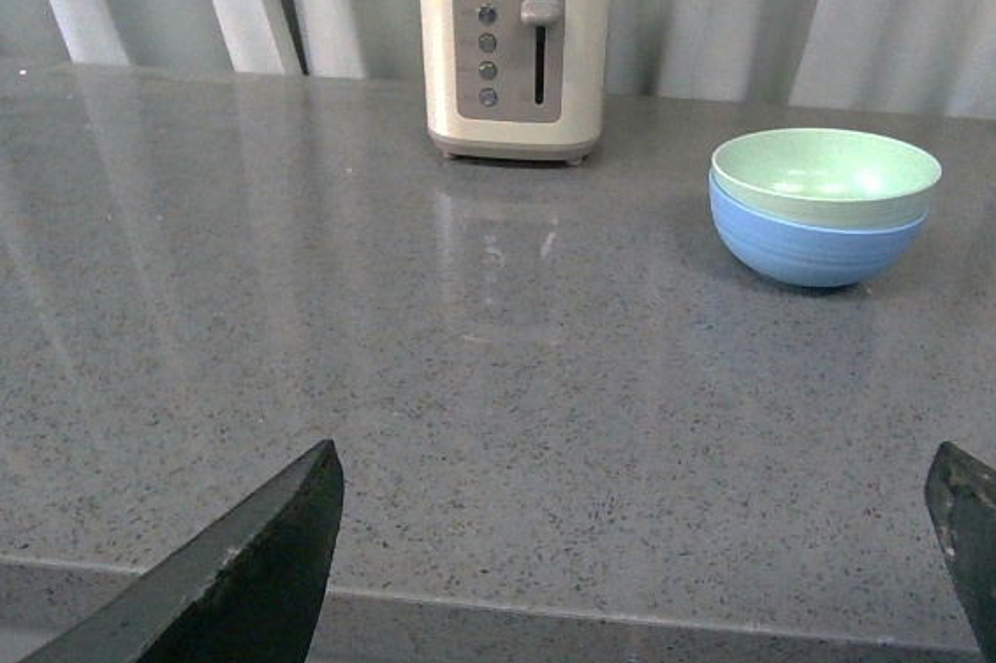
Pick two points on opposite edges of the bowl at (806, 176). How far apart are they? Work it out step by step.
Physical span ≈ 12.7 cm
Opposite edges: (717, 178), (938, 178)
Span in pixels = 938 − 717 = 221 px
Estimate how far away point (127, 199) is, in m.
0.525
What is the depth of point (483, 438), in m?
0.313
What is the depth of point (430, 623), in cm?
24.8
